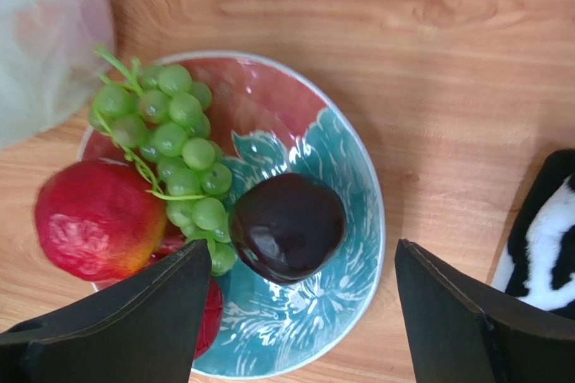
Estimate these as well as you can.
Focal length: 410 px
State whether the red fruit seen at column 101, row 218 appears left or right of the gripper.
(A) right
(B) left
Answer: B
How far is the dark fruit seen at column 286, row 216 displaced sideways from the gripper fingers (mm)?
Answer: 7 mm to the left
Robot self-check: advance 200 mm in gripper direction; still short of the bag seen at column 3, row 67?
(A) No
(B) Yes
Answer: A
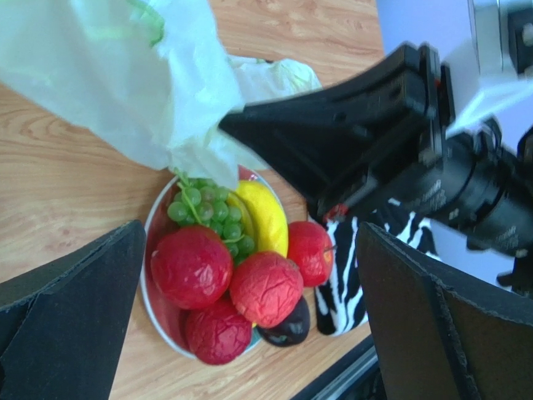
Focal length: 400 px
State whether the dark fruit seen at column 288, row 334 appears left or right of the gripper.
(A) left
(B) right
Answer: B
How far is the plastic bag seen at column 154, row 66 displaced sideways from the gripper fingers?
(A) 52 mm to the left
(B) 52 mm to the right
Answer: A
Robot self-check: advance 40 mm in gripper direction; still short of the red round fruit seen at column 192, row 259?
(A) No
(B) Yes
Answer: B
